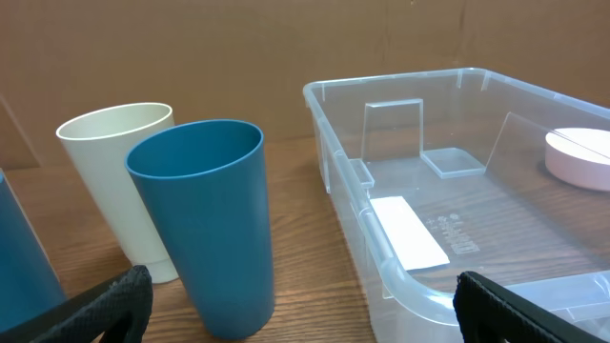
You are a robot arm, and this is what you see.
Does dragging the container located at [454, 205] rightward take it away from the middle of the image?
yes
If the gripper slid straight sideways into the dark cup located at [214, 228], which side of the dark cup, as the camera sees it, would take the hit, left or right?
right
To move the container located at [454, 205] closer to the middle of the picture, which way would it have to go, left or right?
left
